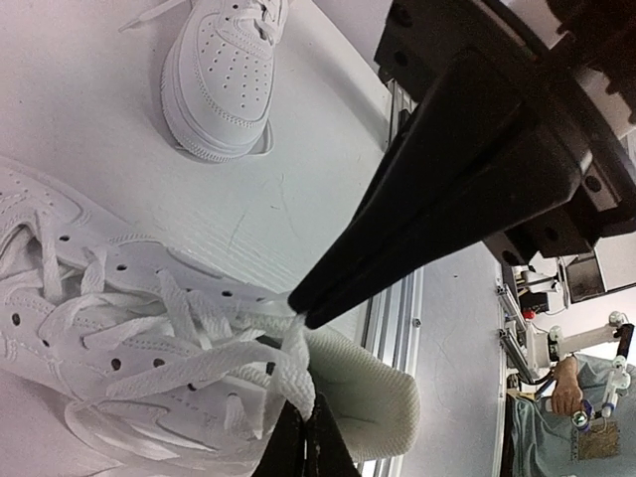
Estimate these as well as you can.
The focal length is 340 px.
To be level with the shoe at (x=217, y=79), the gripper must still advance 6.6 inches.
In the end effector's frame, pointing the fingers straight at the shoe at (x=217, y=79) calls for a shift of 2.5 inches left and 3.6 inches up.
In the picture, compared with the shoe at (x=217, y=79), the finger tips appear lower.
